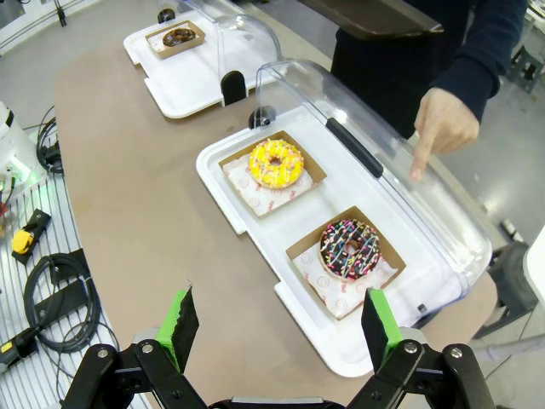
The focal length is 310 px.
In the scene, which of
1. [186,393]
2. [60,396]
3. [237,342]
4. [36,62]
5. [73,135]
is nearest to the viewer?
[186,393]

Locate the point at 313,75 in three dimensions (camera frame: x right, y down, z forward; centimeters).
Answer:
(6.1, -20.2, 42.7)

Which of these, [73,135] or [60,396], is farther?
[73,135]

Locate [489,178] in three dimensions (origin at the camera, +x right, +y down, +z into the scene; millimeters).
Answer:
(1457, -219, 1714)

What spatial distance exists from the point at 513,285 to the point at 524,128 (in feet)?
6.37

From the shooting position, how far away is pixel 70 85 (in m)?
0.69

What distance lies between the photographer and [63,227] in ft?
2.14

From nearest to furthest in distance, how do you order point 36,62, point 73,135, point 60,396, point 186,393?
point 186,393, point 60,396, point 73,135, point 36,62

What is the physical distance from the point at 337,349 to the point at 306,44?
7.577 feet

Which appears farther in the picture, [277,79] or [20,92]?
[20,92]

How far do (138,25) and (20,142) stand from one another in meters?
2.07

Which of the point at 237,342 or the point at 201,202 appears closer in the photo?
the point at 237,342

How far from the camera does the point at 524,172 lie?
176.2cm

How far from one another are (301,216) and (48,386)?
659mm

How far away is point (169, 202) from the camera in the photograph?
1.714 feet

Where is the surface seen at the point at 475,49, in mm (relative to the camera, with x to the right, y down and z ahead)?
(299, -238, 340)

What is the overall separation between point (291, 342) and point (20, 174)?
2.786 ft

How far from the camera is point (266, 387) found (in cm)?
38.8

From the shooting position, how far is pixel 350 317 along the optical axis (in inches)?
16.88

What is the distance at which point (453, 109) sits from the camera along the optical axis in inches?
12.66

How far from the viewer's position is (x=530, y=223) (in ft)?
5.14

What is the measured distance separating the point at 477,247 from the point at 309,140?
378mm

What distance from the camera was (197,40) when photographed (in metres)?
0.72
